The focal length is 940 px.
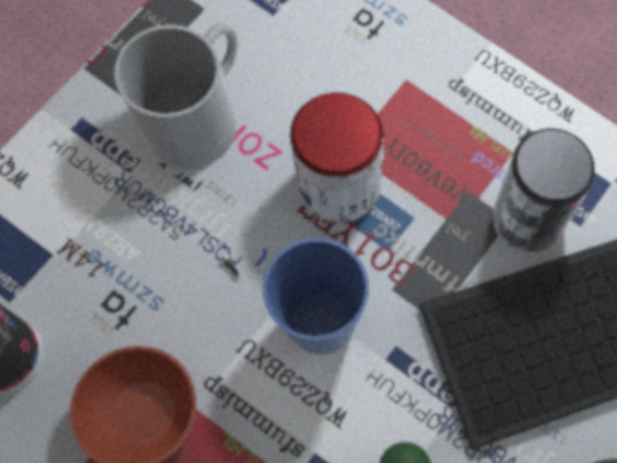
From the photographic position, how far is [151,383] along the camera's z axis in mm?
796

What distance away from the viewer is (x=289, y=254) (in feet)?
2.382

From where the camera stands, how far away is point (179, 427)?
2.546 feet

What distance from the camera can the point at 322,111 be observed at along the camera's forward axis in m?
0.754

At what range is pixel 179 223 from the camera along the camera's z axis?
2.778 ft

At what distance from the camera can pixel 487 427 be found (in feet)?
2.475

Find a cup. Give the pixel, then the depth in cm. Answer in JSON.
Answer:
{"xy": [316, 293], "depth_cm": 81.2}

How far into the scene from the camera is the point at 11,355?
2.457 feet

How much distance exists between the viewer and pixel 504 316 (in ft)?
2.573

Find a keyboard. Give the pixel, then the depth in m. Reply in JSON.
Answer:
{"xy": [603, 324], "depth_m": 0.779}
